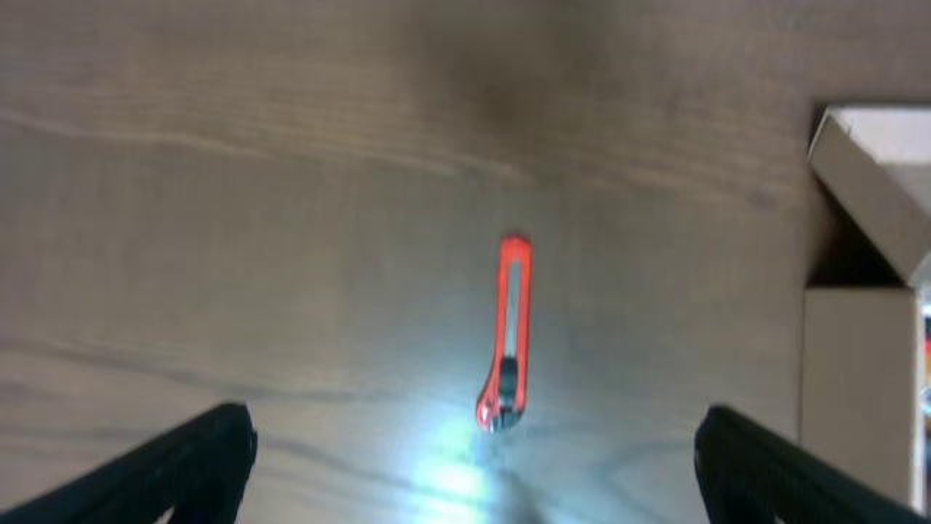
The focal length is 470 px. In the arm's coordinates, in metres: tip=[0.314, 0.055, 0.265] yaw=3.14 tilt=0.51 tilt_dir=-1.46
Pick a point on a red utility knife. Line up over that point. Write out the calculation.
Red utility knife: pixel (502, 399)
Going straight down, the gripper lands at: (490, 322)
Gap right in the image: about 0.009 m
Gap up in the image: about -0.059 m
Image right, in the arm's axes = (cos(yaw), sin(yaw)) = (cos(3.14), sin(3.14)) = (-1.000, 0.002)
Image up, in the arm's axes = (-sin(yaw), cos(yaw)) = (-0.002, -1.000)
Move = gap right * image right + gap up * image up = 0.009 * (-1.000, 0.002) + (-0.059) * (-0.002, -1.000) = (-0.009, 0.059) m
New position = tip + move = (0.314, 0.055) + (-0.009, 0.059) = (0.305, 0.114) m
Distance to move = sqrt((-0.009)^2 + 0.059^2) = 0.060 m
Lined up before moving (within 0.02 m)? 0.060 >= 0.02, so no
